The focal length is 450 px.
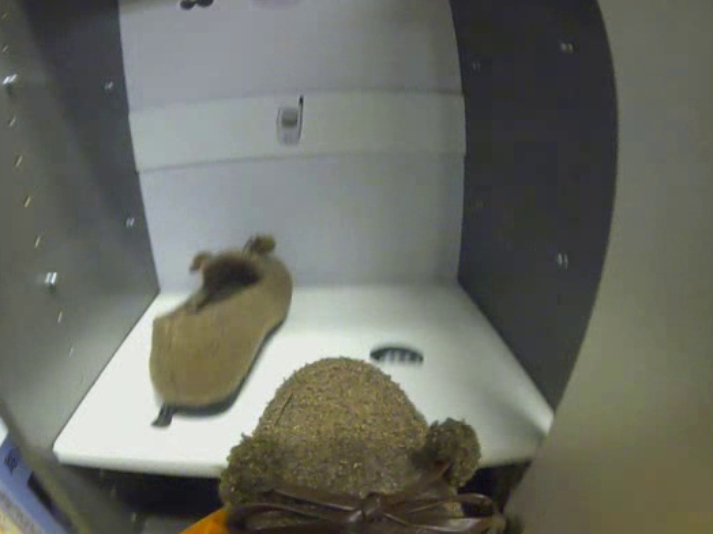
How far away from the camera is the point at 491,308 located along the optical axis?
435 mm

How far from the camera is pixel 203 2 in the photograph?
0.369m

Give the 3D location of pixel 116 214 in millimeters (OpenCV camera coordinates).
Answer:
(-224, -64, 380)

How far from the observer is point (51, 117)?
0.849 feet

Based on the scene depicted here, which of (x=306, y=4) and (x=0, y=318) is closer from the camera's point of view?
(x=0, y=318)

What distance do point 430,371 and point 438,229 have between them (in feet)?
0.692

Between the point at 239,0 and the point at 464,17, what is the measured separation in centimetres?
22.4

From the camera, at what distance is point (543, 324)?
0.328 metres

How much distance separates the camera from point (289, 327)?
1.403 feet

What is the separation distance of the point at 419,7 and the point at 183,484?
0.643 meters

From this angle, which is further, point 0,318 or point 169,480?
point 169,480

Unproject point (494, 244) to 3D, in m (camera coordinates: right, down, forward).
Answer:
(0.134, -0.028, 0.422)

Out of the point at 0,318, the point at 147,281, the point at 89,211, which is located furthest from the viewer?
the point at 147,281

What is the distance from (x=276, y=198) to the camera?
0.474 metres

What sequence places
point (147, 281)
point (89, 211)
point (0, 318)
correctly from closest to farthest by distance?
point (0, 318) < point (89, 211) < point (147, 281)

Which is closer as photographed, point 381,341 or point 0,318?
point 0,318

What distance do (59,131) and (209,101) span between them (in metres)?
0.179

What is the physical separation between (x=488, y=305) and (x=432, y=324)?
0.064m

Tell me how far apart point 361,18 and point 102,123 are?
283 mm

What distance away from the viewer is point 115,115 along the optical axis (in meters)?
0.374

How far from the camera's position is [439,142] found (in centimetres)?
46.4

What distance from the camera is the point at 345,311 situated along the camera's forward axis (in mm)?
465

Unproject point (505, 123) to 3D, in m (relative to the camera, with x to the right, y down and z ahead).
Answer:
(0.134, -0.145, 0.360)
